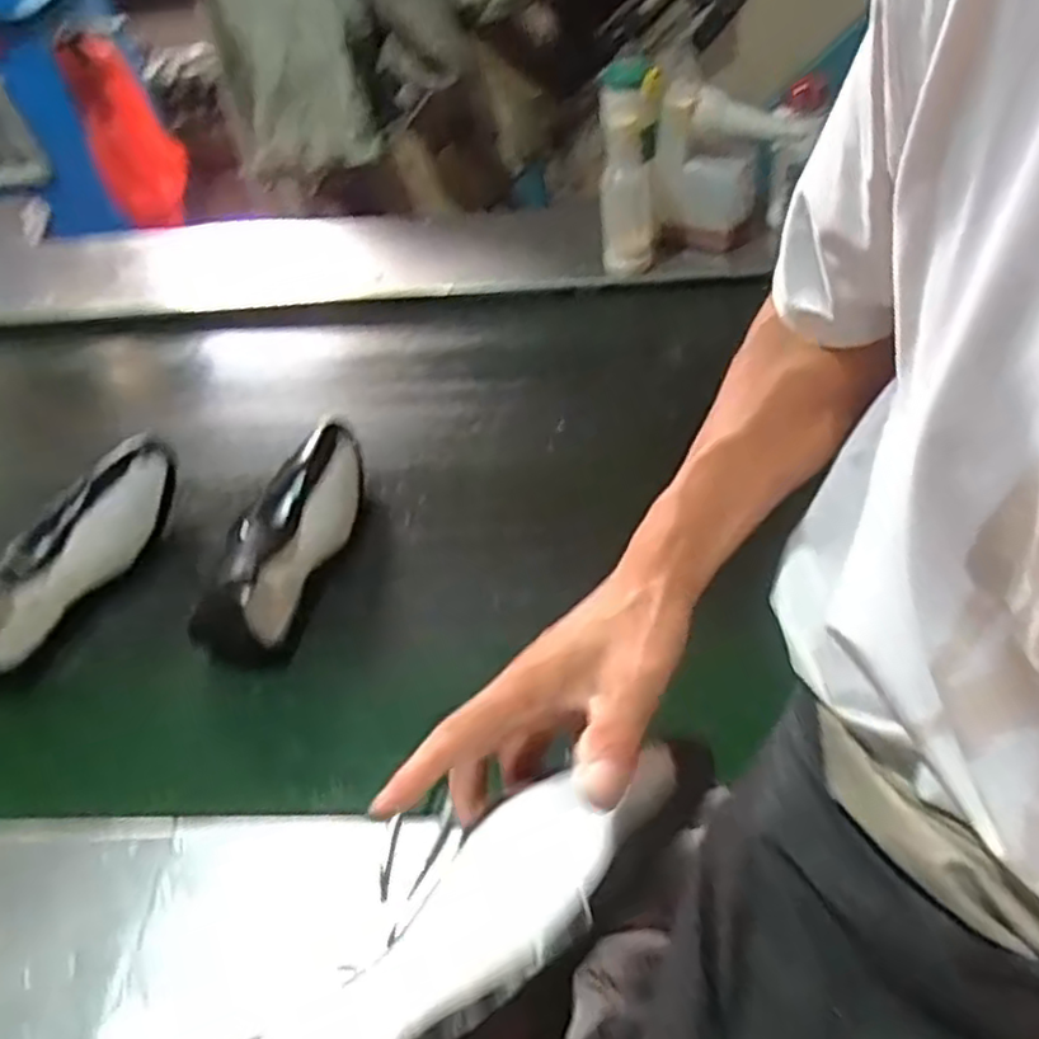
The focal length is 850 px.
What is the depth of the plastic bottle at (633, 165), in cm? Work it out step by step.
Edge pixels: (629, 55), (626, 277)
True span ≈ 29.6 cm
Apparent span = √((629 − 626)² + (277 − 55)²) = 222 px
Depth = focal length × true span / apparent span = 850 × 29.6 / 222 = 113.3 cm
